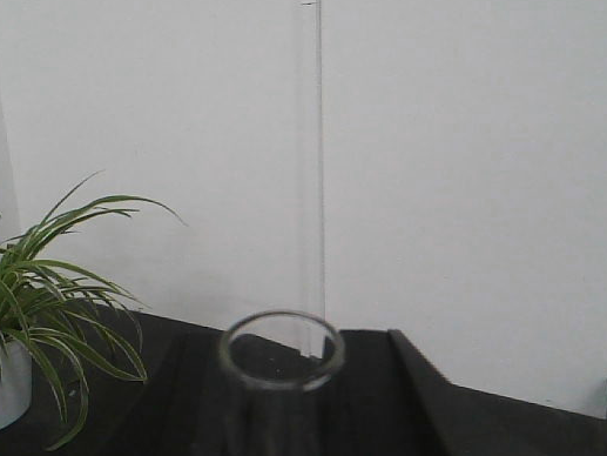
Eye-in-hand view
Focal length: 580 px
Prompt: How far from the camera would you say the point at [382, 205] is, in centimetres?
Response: 88.4 cm

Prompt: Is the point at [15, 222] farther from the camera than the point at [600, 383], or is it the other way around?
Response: the point at [15, 222]

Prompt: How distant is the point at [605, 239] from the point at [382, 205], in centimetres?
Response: 29.8 cm

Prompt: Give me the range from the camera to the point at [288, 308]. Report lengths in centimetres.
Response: 99.2 cm

